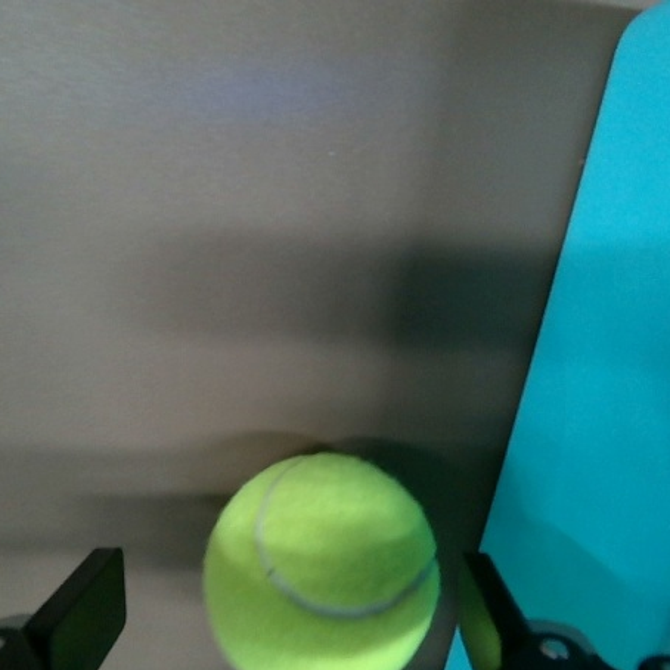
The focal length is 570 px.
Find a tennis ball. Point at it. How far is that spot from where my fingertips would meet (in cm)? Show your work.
Where the fingertips would meet: at (296, 564), depth ~ 16.4 cm
Tennis ball: at (322, 571), depth ~ 14.2 cm
Forward = object depth - fingertip depth = 14.2 - 16.4 = -2.2 cm
Right of the fingertips ~ 0.8 cm
Down from the fingertips ~ -0.6 cm
Total distance = sqrt(forward**2 + right**2 + down**2) = sqrt((-2.2)**2 + 0.8**2 + (-0.6)**2) = 2.4 cm
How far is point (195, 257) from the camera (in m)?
0.16
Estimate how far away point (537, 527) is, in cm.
17.3
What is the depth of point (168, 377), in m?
0.17
